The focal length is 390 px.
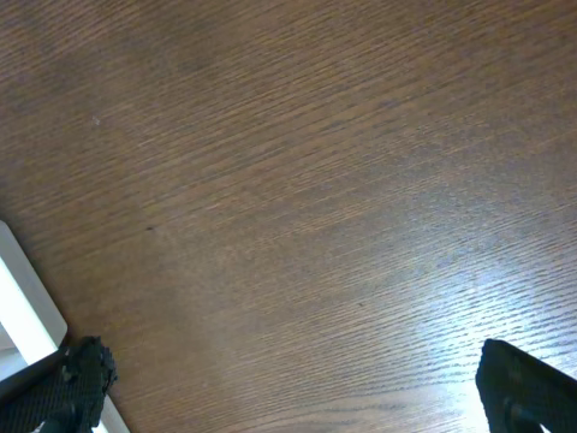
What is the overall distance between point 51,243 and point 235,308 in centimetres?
11.8

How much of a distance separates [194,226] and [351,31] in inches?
5.41

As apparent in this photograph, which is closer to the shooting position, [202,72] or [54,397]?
[54,397]

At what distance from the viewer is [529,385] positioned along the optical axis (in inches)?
2.93

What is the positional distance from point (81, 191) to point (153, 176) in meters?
0.044

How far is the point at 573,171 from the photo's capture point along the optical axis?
0.705 ft

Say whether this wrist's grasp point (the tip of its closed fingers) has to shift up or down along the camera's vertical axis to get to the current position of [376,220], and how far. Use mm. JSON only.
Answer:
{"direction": "up", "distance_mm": 32}

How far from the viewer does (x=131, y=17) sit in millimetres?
203

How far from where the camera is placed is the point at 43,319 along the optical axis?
19.9 centimetres

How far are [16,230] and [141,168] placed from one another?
0.288ft

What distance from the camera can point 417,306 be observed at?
237mm

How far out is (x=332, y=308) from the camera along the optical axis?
0.239m

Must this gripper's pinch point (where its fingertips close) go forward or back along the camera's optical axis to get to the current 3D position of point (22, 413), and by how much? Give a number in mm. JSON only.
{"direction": "back", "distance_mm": 28}

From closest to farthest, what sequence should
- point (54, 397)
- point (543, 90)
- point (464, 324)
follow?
1. point (54, 397)
2. point (543, 90)
3. point (464, 324)

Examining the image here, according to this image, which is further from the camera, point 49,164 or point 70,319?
point 70,319

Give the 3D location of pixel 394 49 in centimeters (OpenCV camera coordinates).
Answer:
(5.6, -8.7, 20.3)

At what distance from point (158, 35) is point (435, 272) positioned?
8.05 inches

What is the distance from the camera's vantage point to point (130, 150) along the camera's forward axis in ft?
0.720

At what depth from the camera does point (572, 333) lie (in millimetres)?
239

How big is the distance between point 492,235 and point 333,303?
10.1 cm

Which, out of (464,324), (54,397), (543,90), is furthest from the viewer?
(464,324)

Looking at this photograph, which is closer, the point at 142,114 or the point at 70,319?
the point at 142,114

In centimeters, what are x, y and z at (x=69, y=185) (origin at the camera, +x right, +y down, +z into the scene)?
(-12.7, -1.8, 22.5)

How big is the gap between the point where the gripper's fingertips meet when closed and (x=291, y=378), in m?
0.172

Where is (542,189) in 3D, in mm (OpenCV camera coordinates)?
(144, -15, 218)

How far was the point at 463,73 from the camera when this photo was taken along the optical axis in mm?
204

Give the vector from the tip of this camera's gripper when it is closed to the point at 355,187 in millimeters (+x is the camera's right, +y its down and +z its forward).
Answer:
(38, -51, 126)
